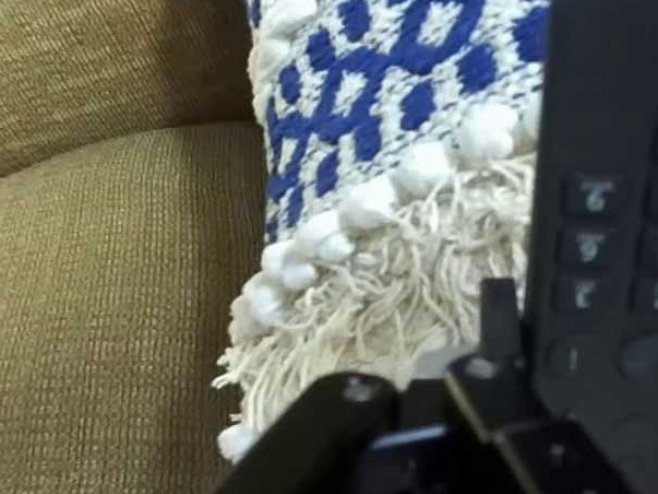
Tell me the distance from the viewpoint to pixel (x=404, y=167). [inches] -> Around 8.8 in.
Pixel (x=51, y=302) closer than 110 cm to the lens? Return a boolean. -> true
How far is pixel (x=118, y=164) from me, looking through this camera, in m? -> Around 0.578 m.
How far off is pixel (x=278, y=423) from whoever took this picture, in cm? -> It's about 11.3 cm away.
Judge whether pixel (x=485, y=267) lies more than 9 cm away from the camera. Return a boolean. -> true
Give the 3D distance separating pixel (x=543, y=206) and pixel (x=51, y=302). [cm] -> Around 41.0 cm.
